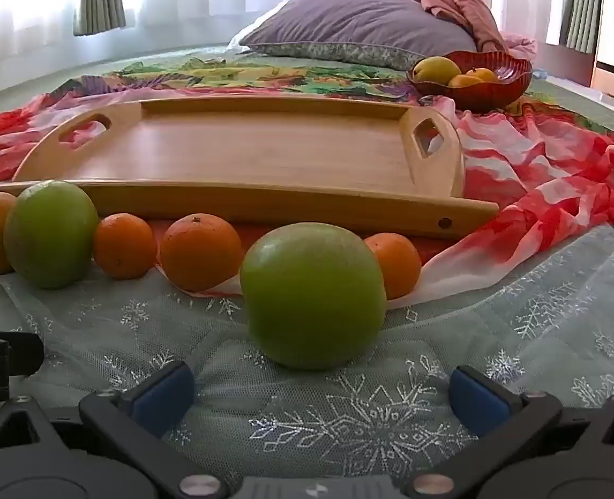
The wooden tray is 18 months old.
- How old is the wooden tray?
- The wooden tray is 18 months old.
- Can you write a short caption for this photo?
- A gripper faces a row of green and orange fruit in front of an empty wooden tray on a bed.
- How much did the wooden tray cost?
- The photo doesn't show what the wooden tray cost, so I can't tell.
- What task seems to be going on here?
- Picking up fruit
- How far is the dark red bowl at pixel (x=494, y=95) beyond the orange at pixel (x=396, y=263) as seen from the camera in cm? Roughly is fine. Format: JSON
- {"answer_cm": 35}
